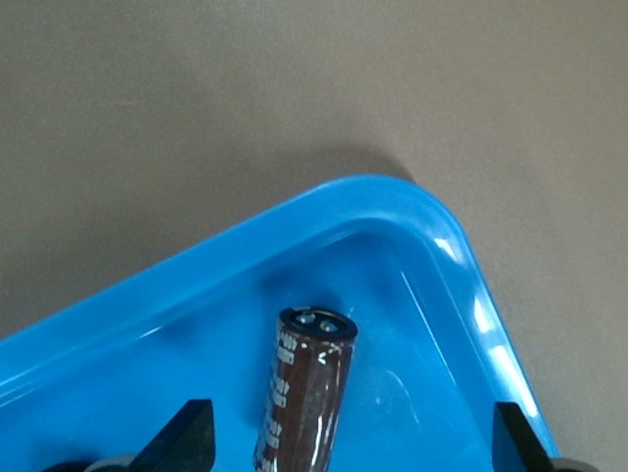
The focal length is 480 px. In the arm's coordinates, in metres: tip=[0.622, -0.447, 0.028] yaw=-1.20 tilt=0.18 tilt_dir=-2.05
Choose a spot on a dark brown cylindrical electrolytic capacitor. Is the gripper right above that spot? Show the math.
Dark brown cylindrical electrolytic capacitor: at (304, 395)
Where the gripper would land: (349, 383)
Gap right in the picture: about -0.016 m
Gap up in the picture: about 0.014 m (measured in the arm's xy plane; from this camera angle, the point appears below the landing spot)
Picture right, in the arm's axes = (cos(yaw), sin(yaw)) = (cos(-1.20), sin(-1.20)) = (0.362, -0.932)
Picture up, in the arm's axes = (-sin(yaw), cos(yaw)) = (0.932, 0.362)
Move = gap right * picture right + gap up * picture up = -0.016 * (0.362, -0.932) + 0.014 * (0.932, 0.362) = (0.007, 0.020) m
New position = tip + move = (0.622, -0.447) + (0.007, 0.020) = (0.629, -0.427) m
Length of the move = sqrt(0.007^2 + 0.020^2) = 0.021 m
Lined up (within 0.02 m)? 0.021 >= 0.02, so no
